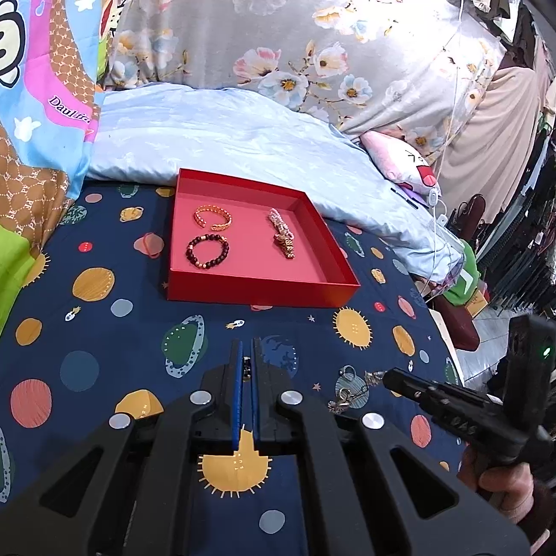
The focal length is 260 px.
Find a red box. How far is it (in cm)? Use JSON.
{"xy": [261, 286], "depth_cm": 29.1}
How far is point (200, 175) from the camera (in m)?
0.422
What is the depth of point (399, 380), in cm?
18.3
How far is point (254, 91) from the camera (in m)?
0.977
